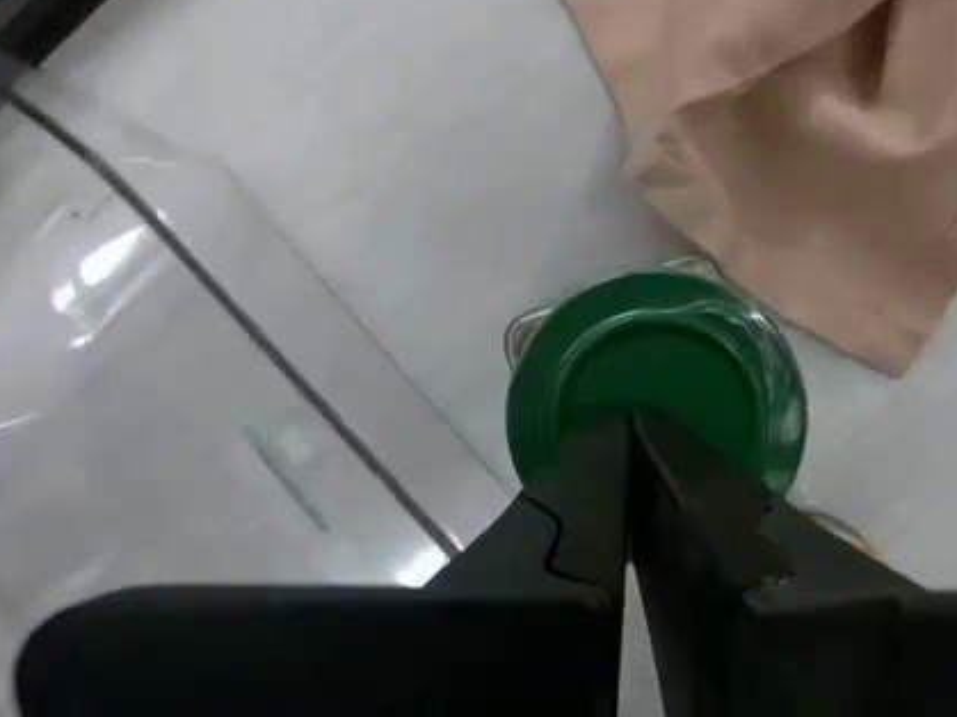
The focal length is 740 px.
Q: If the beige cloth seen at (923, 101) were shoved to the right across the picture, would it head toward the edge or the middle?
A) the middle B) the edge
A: B)
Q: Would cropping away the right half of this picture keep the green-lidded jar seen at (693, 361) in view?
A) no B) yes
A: A)
